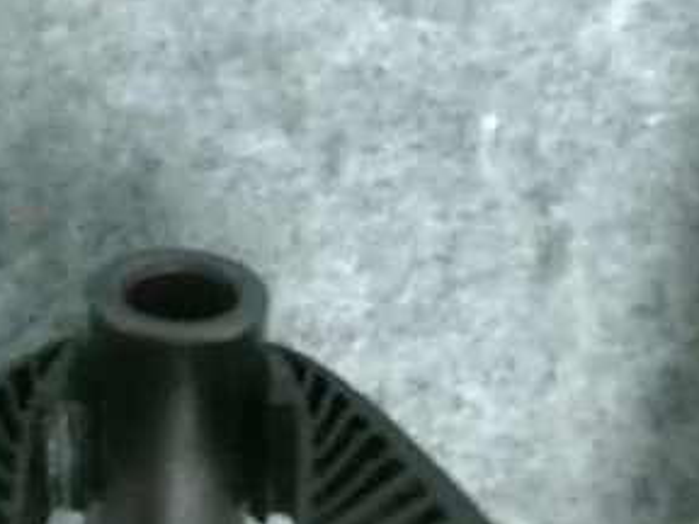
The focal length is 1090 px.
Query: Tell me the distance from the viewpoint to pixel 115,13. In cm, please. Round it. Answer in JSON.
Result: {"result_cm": 14}
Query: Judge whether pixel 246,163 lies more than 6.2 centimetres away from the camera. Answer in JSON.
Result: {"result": true}
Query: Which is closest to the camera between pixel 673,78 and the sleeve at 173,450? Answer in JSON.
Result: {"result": "sleeve at 173,450"}
